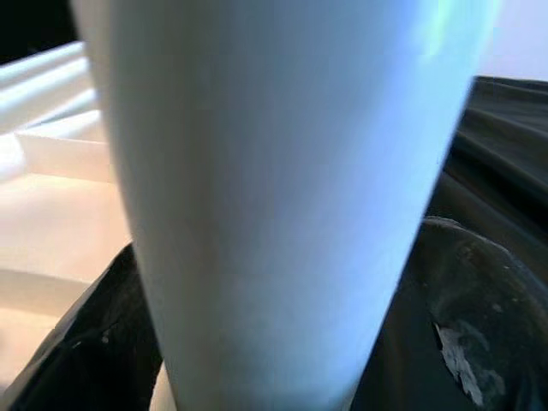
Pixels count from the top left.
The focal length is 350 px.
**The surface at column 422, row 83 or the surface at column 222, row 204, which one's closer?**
The surface at column 222, row 204.

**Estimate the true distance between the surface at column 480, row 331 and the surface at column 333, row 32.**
5.7 centimetres.

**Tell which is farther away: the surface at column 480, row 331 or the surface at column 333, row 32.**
The surface at column 480, row 331.

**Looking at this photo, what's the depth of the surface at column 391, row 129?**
5.2 centimetres.

